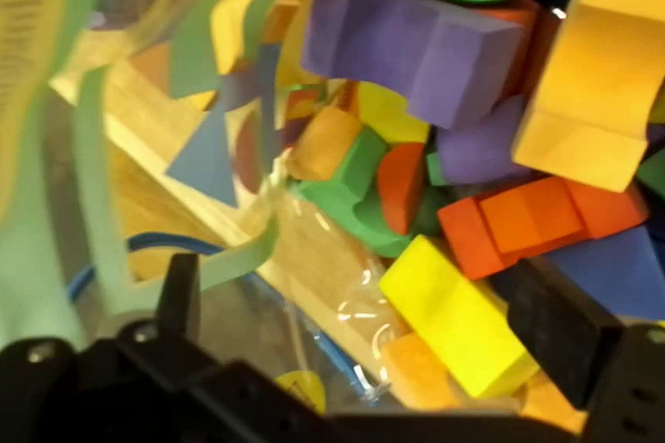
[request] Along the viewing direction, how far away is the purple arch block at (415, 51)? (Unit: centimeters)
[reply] Roughly 23.2 cm
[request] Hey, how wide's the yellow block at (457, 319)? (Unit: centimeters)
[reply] Roughly 4.0 cm
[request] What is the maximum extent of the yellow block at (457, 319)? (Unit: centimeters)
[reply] Roughly 8.3 cm
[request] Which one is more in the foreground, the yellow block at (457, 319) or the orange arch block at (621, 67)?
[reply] The orange arch block
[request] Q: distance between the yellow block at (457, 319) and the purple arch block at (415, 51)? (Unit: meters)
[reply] Roughly 0.128 m
